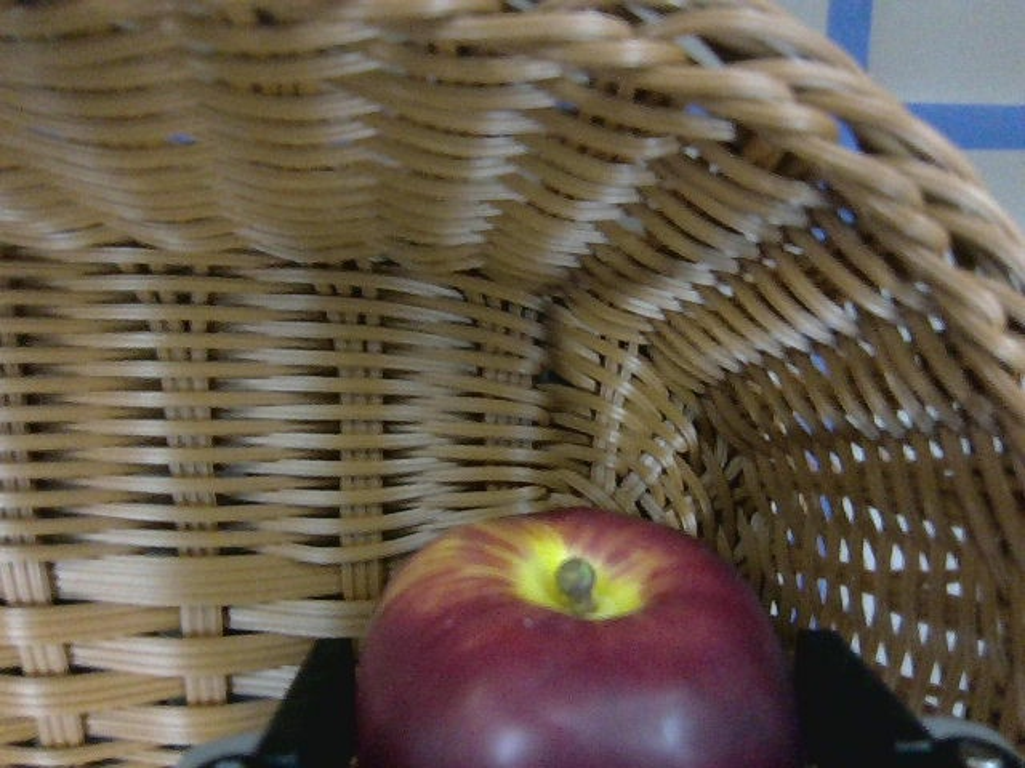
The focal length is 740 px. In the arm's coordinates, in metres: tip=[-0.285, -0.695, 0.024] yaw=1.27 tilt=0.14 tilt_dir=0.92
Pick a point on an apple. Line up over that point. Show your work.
Apple: at (561, 639)
Spot straight below the gripper: (561, 630)
Error right in the image ≈ -0.010 m
Error up in the image ≈ 0.024 m
Image right, in the arm's axes = (cos(yaw), sin(yaw)) = (cos(1.27), sin(1.27)) = (0.296, 0.955)
Image up, in the arm's axes = (-sin(yaw), cos(yaw)) = (-0.955, 0.296)
Move = error right * image right + error up * image up = -0.010 * (0.296, 0.955) + 0.024 * (-0.955, 0.296) = (-0.026, -0.002) m
Target = tip + move = (-0.285, -0.695) + (-0.026, -0.002) = (-0.311, -0.697) m
Length of the move = sqrt((-0.026)^2 + (-0.002)^2) = 0.026 m
Lined up before moving (within 0.02 m)? 0.026 >= 0.02, so no
